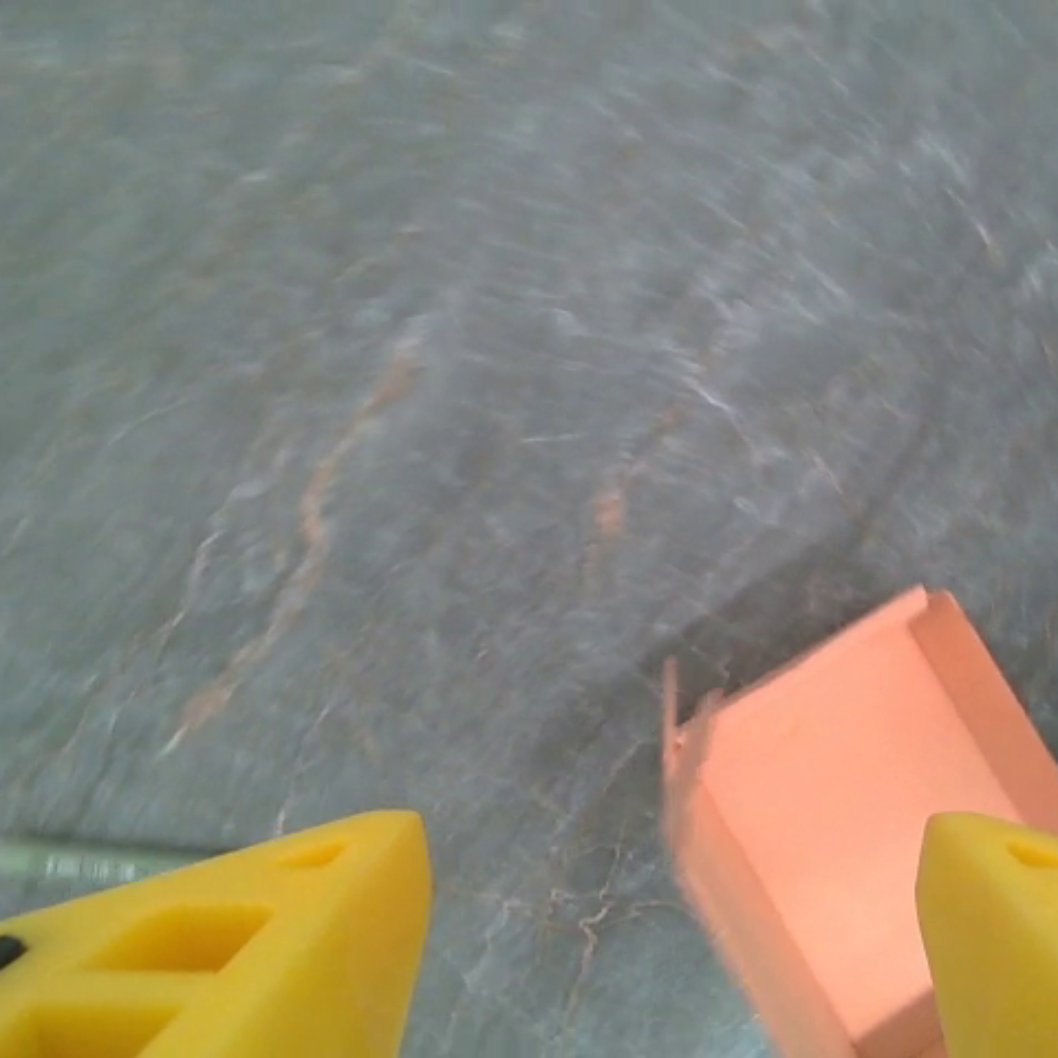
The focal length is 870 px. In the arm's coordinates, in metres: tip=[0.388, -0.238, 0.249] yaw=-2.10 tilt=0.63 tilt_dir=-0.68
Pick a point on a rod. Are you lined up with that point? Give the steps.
Rod: at (67, 856)
Spot straight below the gripper: (617, 730)
Error right in the picture ≈ -0.198 m
Error up in the picture ≈ -0.042 m
Picture right, in the arm's axes = (cos(yaw), sin(yaw)) = (cos(-2.10), sin(-2.10)) = (-0.505, -0.863)
Picture up, in the arm's axes = (-sin(yaw), cos(yaw)) = (0.863, -0.505)
Move = error right × picture right + error up × picture up = -0.198 × (-0.505, -0.863) + (-0.042) × (0.863, -0.505) = (0.064, 0.192) m
Target = tip + move = (0.388, -0.238) + (0.064, 0.192) = (0.452, -0.046) m
Length of the move = √(0.064² + 0.192²) = 0.202 m
Lined up (within 0.02 m)? 0.202 ≥ 0.02, so no
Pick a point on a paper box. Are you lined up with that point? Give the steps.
Paper box: at (860, 827)
Spot straight below the gripper: (617, 730)
Error right in the picture ≈ 0.091 m
Error up in the picture ≈ -0.037 m
Picture right, in the arm's axes = (cos(yaw), sin(yaw)) = (cos(-2.10), sin(-2.10)) = (-0.505, -0.863)
Picture up, in the arm's axes = (-sin(yaw), cos(yaw)) = (0.863, -0.505)
Move = error right × picture right + error up × picture up = 0.091 × (-0.505, -0.863) + (-0.037) × (0.863, -0.505) = (-0.078, -0.060) m
Target = tip + move = (0.388, -0.238) + (-0.078, -0.060) = (0.310, -0.298) m
Length of the move = √((-0.078)² + (-0.060)²) = 0.098 m
Lined up (within 0.02 m)? 0.098 ≥ 0.02, so no
